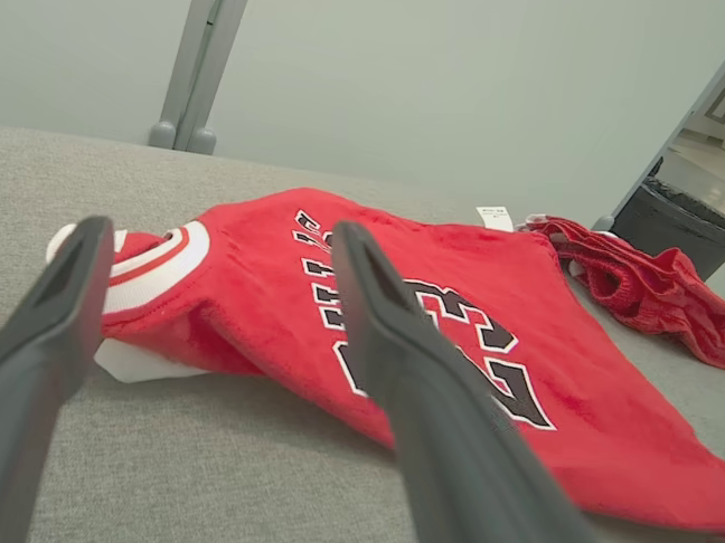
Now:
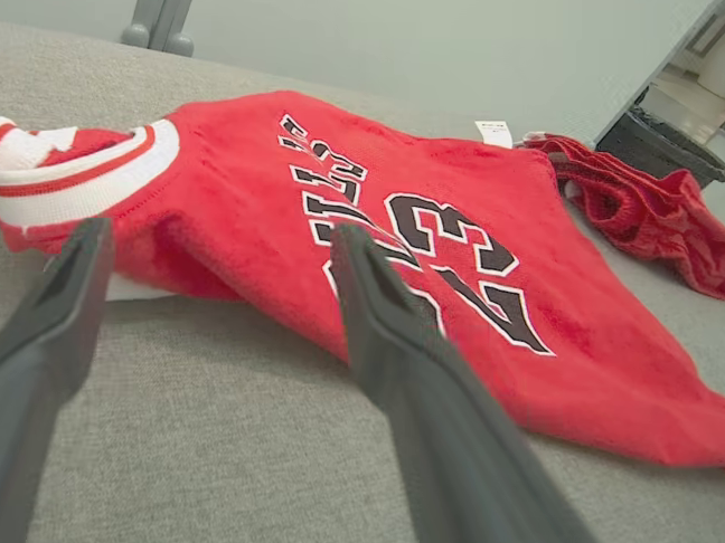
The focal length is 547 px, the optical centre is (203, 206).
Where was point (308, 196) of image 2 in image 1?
[317, 286]
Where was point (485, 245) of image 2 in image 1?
[486, 325]
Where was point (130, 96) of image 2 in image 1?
[163, 197]
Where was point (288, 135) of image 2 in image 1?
[302, 229]
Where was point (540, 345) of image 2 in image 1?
[542, 418]
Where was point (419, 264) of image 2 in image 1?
hidden
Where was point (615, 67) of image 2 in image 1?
[625, 142]
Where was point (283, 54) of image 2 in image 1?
[300, 142]
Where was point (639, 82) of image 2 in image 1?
[651, 155]
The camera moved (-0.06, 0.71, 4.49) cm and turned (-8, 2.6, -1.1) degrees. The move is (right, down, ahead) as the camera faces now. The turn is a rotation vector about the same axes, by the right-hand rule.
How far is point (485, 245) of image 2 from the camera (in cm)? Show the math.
Same point in image 1: (486, 325)
Lens distortion: small
With the camera's turn undone = (486, 325) rotated by (8, -2.6, 1.1) degrees = (448, 250)
Shift in x = 448 - 485 = -37 px
Pixels from centre = 448 - 203 = 245 px
Depth = (focal length · move right - pixels from centre · move ahead) / shift = (547 · (-0.06) - 245 · 4.49) / (-37) = (-32.82 - 1100.05) / (-37) = -1132.87 / (-37) = 30.6 cm
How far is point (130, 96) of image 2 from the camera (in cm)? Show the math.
Same point in image 1: (163, 197)
Lens distortion: small
With the camera's turn undone = (163, 197) rotated by (8, -2.6, 1.1) degrees = (138, 119)
Shift in y = 119 - 96 = 23 px
Pixels from centre = 119 - 206 = -87 px
Depth = (focal length · move down - pixels from centre · move ahead) / shift = (547 · 0.71 - (-87) · 4.49) / 23 = (388.37 - (-390.63)) / 23 = 779 / 23 = 33.9 cm
